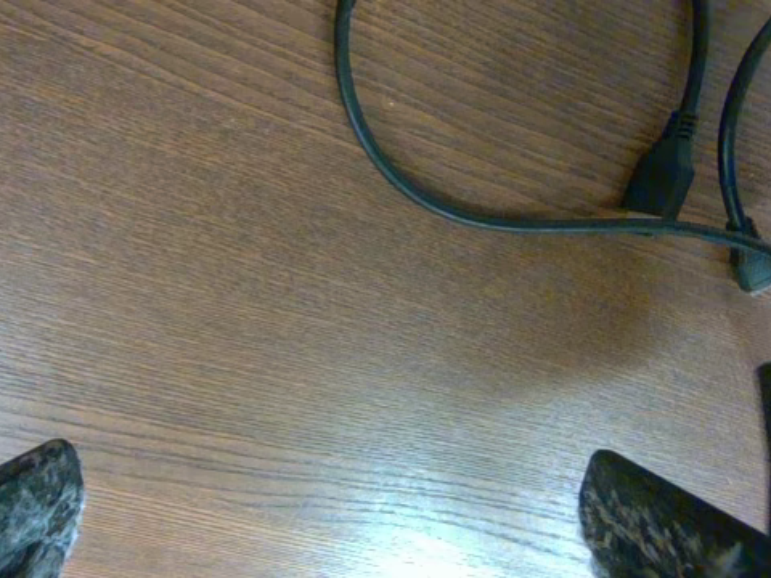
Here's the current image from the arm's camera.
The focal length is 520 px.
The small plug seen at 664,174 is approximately 2.1 centimetres in width.
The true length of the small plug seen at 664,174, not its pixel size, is 4.4 centimetres.
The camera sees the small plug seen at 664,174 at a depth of 21.6 centimetres.
